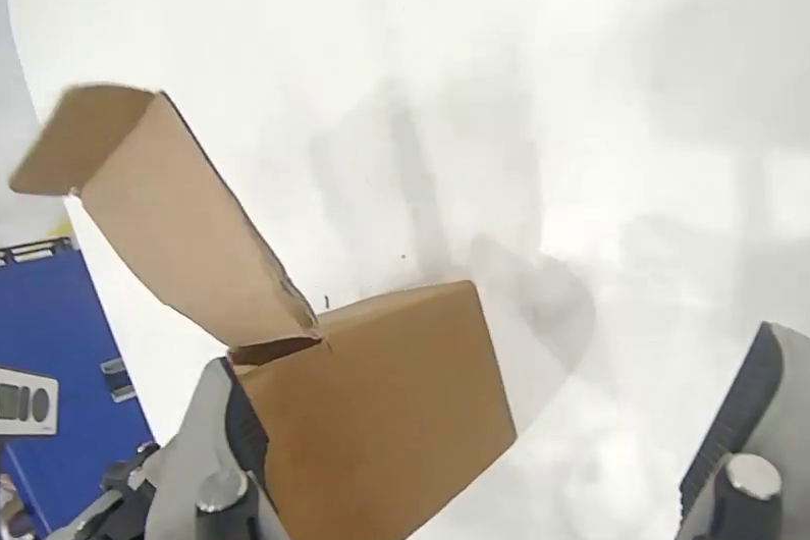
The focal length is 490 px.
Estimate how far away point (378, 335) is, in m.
0.17
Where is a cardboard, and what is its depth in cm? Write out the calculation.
Pixel: (378, 402)
Edge pixels: (131, 88), (444, 505)
Apparent size = sqrt((444 - 131)**2 + (505 - 88)**2) = 521 px
Actual size ~ 17.3 cm
Depth = focal length * actual size / apparent size = 490 * 17.3 / 521 = 16.3 cm
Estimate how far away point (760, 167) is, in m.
0.14
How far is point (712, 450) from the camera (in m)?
0.09
